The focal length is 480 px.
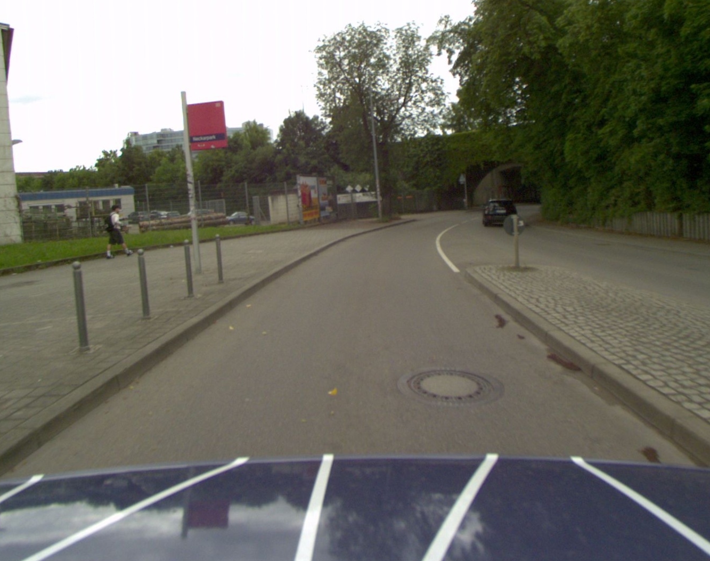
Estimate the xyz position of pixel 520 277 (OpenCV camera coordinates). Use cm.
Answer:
(301, -10, 918)

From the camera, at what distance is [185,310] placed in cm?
741

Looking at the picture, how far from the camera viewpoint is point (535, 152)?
25.9 metres

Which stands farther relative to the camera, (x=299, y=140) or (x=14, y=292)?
(x=299, y=140)

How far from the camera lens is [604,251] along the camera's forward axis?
14882 millimetres

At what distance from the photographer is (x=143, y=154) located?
71.2m

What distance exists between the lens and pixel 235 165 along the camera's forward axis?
192 ft

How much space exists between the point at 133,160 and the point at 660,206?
73.5m

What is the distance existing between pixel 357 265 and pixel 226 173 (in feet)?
159

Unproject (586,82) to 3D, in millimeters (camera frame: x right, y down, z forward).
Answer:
(10096, -8692, 20864)

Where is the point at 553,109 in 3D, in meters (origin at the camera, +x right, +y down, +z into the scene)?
(9.29, -8.08, 22.48)

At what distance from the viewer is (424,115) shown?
34.0 meters

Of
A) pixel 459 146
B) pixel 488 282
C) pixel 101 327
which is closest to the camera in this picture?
pixel 101 327

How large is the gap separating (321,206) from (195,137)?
2105cm

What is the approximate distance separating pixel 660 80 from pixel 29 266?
60.0 ft

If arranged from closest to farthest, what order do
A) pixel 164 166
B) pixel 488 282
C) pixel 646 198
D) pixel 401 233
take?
pixel 488 282 < pixel 646 198 < pixel 401 233 < pixel 164 166

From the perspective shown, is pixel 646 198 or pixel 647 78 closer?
pixel 647 78

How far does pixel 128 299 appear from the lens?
8755 mm

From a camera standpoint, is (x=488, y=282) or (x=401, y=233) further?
(x=401, y=233)

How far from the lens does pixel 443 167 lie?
166ft

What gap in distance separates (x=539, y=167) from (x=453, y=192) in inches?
1061

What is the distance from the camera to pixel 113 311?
25.2 ft

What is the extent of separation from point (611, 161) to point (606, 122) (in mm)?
1734
